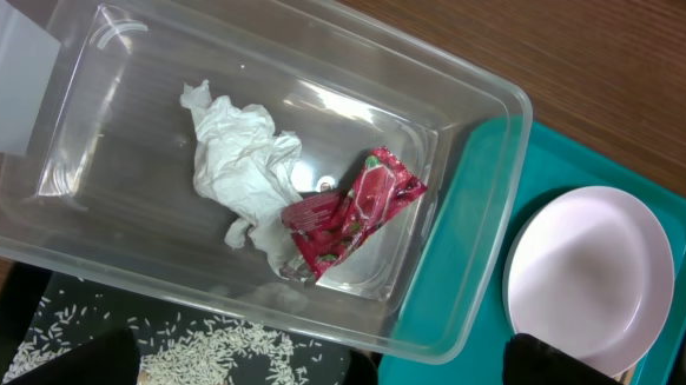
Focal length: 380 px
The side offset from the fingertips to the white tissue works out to 0.05 meters to the left.
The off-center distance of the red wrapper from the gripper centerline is 0.01 meters to the right.
